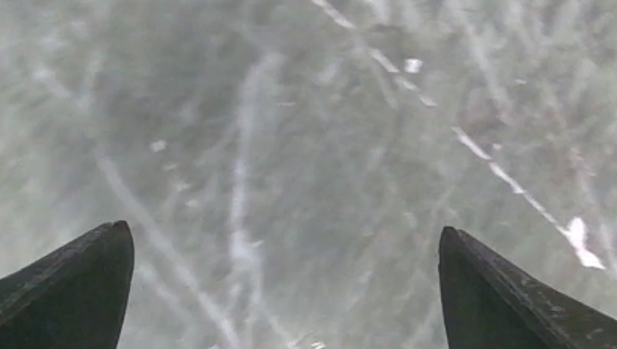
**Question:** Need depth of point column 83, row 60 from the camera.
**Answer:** 28.6 cm

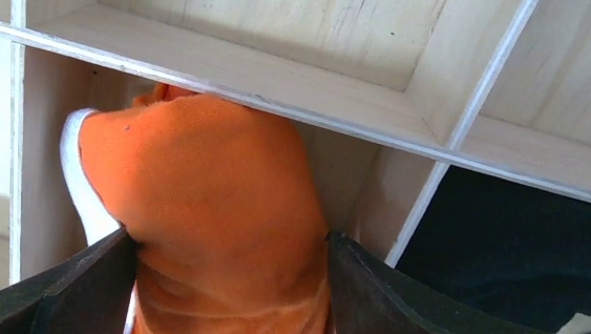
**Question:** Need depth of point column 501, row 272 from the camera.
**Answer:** 12.8 cm

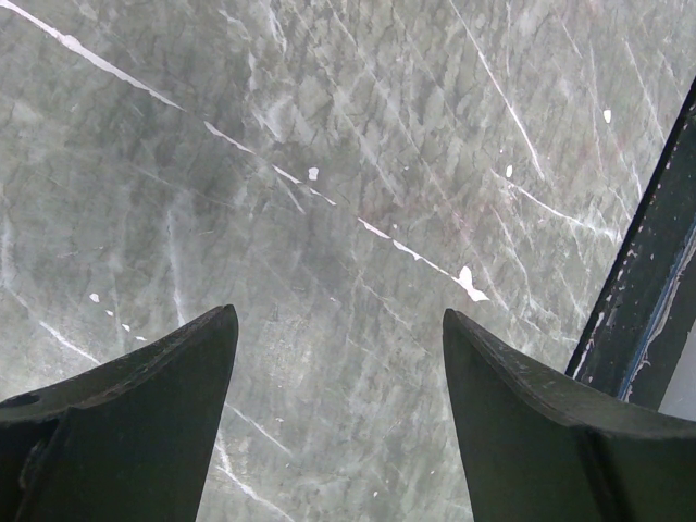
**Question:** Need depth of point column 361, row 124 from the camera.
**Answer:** 27.4 cm

